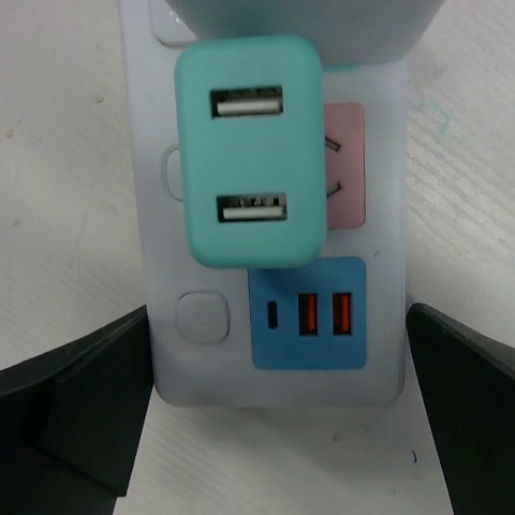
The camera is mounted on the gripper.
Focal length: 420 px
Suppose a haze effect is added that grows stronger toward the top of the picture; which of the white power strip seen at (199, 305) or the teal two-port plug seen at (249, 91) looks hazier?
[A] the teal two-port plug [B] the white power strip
A
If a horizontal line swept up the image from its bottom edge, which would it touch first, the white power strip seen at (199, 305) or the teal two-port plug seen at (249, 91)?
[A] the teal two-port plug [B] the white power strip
B
